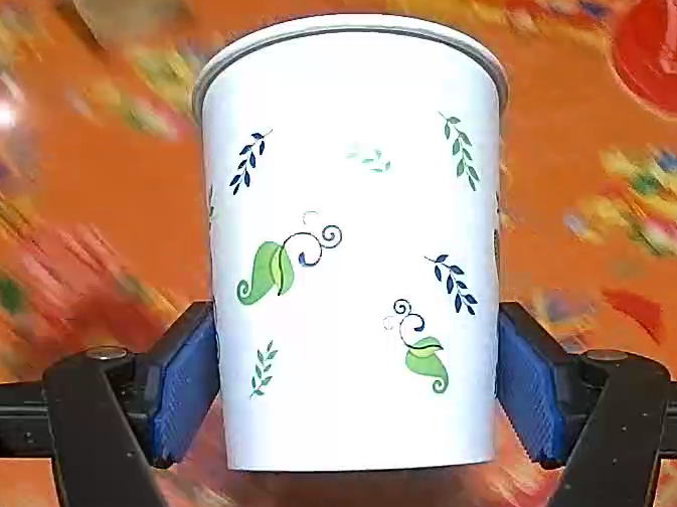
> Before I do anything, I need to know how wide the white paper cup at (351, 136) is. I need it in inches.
About 2.1 in.
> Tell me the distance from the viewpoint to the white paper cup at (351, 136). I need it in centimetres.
About 12.9 cm.
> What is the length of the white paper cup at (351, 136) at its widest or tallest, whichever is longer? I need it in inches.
About 3.1 in.
